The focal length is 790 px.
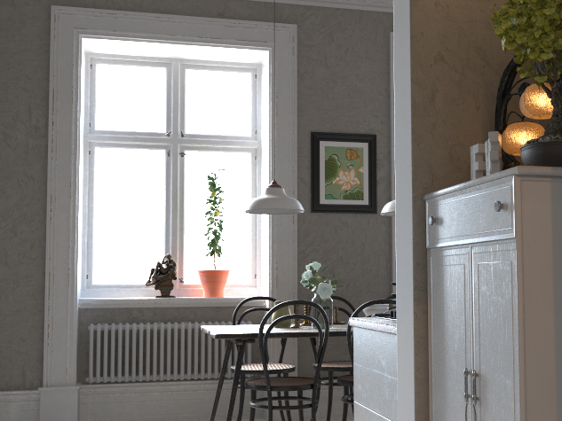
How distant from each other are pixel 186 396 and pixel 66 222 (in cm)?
153

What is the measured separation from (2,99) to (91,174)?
827 millimetres

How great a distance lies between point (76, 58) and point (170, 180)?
112 cm

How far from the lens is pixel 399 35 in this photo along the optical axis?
8.86 feet

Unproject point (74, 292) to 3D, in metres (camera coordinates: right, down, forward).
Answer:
(-1.43, 0.57, 5.57)

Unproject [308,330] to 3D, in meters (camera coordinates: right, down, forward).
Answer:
(0.17, 0.72, 4.69)

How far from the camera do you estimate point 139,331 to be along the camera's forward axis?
5.75 m

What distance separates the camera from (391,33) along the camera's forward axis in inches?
242

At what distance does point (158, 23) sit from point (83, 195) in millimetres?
1395

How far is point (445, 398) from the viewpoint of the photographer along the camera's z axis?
92.2 inches

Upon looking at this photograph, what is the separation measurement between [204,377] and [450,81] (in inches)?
150

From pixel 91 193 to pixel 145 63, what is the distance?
1.09 m

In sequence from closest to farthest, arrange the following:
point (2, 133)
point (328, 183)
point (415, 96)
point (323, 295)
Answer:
point (415, 96), point (323, 295), point (2, 133), point (328, 183)

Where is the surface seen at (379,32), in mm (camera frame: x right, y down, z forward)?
(776, -1403, 6170)

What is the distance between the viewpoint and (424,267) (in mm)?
2519

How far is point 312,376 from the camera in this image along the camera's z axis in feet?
19.1

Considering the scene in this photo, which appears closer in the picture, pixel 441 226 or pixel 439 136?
pixel 441 226

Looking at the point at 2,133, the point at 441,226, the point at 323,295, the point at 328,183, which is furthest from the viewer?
the point at 328,183

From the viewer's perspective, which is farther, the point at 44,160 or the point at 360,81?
the point at 360,81

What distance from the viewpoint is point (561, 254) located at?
191 centimetres

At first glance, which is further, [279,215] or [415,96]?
[279,215]

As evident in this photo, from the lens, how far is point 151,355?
230 inches

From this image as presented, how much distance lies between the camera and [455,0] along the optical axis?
262 centimetres
